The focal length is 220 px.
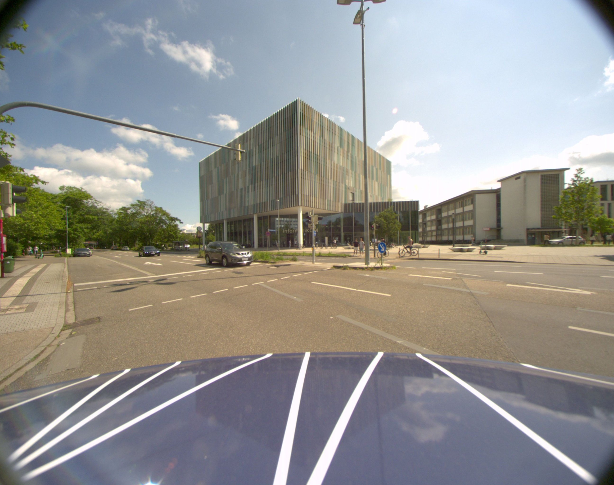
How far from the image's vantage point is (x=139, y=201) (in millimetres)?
64372

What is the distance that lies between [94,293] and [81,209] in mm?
68946

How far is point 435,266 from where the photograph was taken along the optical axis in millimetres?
13174

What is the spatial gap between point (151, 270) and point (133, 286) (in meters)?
6.65

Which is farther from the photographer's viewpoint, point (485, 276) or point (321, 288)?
point (485, 276)

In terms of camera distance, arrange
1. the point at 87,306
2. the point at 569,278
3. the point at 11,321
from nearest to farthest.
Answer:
the point at 11,321 < the point at 87,306 < the point at 569,278

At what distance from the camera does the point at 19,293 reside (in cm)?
756

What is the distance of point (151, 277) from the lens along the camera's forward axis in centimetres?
1151

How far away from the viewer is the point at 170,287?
8780 mm

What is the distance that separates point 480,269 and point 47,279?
69.9 feet

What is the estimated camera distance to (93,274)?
12623mm

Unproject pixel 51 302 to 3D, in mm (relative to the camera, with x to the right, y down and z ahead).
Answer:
(-8134, 1819, 6820)

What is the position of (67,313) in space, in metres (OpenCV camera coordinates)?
(-6.44, 1.84, 5.77)

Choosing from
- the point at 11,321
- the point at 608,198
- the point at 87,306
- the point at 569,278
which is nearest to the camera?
the point at 11,321

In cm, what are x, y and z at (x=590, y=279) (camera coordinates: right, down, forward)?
(1065, 131, 814)

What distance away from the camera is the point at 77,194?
5021 cm

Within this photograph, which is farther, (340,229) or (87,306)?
(340,229)

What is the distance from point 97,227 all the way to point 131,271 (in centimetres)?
6023

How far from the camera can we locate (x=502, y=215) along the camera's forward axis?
4272 cm

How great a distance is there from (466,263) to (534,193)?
37666mm

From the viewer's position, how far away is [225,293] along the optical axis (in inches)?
286

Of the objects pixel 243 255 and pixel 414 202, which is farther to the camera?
pixel 414 202

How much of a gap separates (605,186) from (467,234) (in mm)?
28683
